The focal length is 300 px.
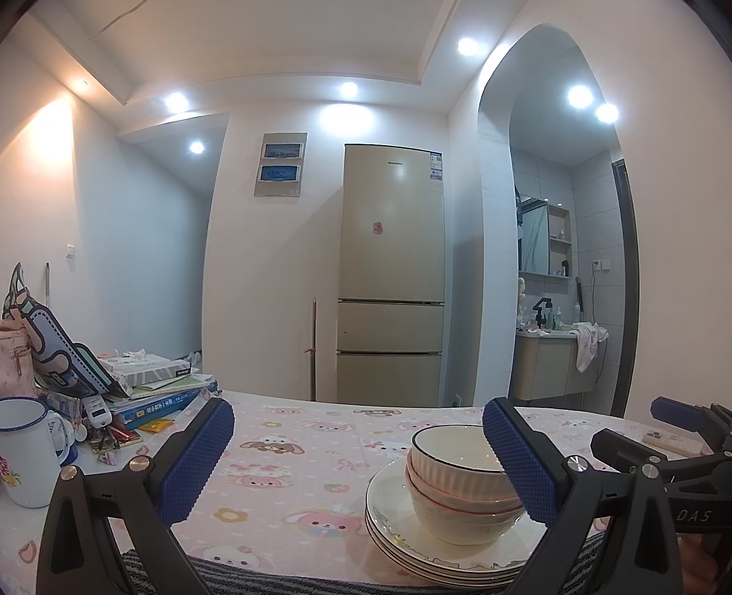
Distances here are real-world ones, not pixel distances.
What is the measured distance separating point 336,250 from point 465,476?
1.833 m

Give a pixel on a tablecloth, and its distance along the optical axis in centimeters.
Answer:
(281, 451), 39.5 centimeters

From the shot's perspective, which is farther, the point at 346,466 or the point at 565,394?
the point at 565,394

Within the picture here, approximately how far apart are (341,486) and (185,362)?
1.476ft

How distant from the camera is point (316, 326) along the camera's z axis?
166.9cm

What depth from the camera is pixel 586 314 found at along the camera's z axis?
1.969 metres

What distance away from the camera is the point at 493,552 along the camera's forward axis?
170 mm

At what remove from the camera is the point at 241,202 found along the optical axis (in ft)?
6.143

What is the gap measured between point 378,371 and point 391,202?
83.9cm

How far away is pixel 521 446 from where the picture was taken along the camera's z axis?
7.9cm

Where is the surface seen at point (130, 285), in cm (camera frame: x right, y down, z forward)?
(-235.5, -15.1, 231.6)

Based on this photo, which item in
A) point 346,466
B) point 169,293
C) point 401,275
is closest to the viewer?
point 346,466

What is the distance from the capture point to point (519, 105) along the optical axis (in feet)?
5.225

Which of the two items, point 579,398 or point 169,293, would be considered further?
point 169,293

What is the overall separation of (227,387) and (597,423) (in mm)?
2017

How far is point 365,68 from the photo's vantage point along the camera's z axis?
1655mm

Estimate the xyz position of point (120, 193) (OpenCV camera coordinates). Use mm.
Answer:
(-2316, -1032, 1994)

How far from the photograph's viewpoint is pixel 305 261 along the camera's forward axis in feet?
6.238
